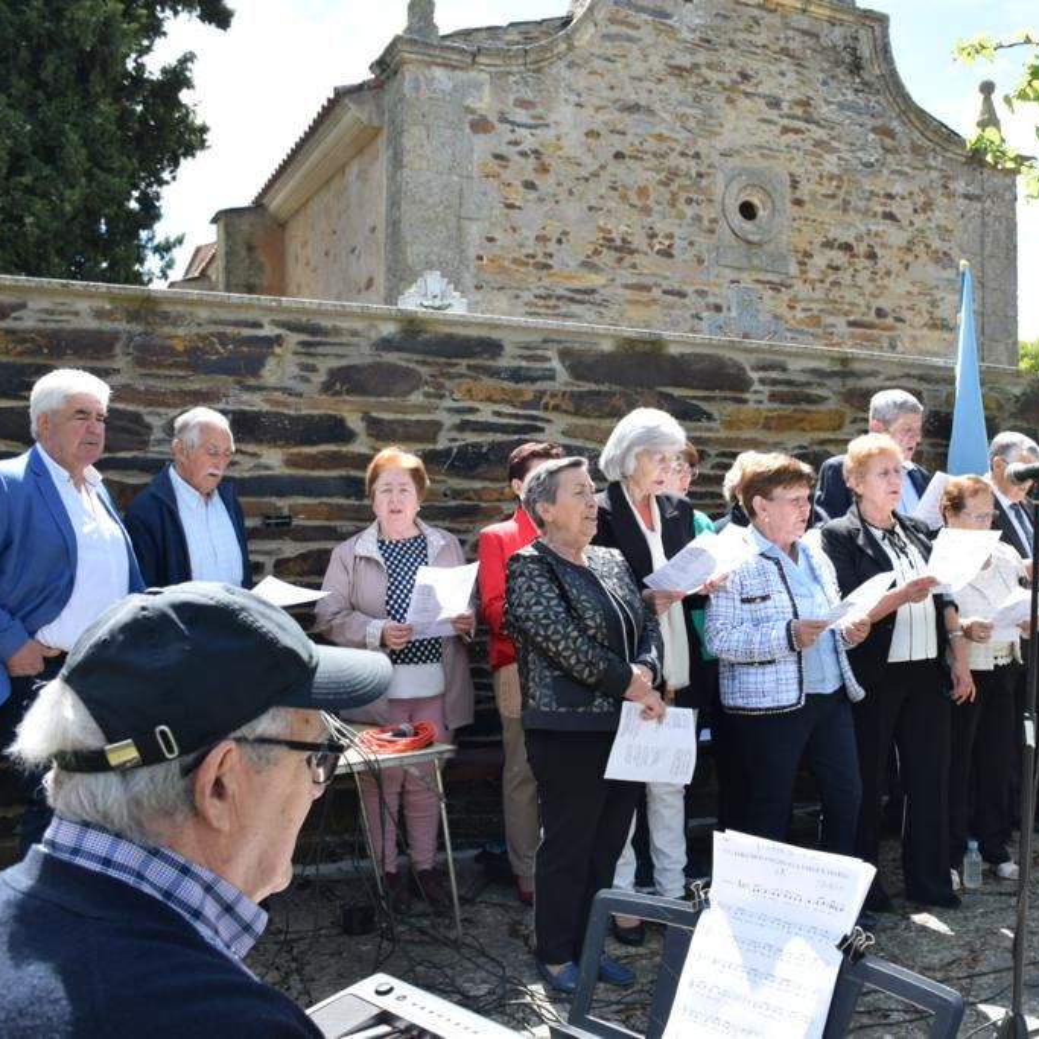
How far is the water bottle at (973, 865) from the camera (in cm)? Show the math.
Edge pixels: (971, 840), (971, 890)
Actual span ≈ 21.9 cm
Apparent span = 890 - 840 = 50 px
Focal length ≈ 1230 px
Depth = focal length * actual span / apparent span = 1230 * 21.9 / 50 = 538.7 cm
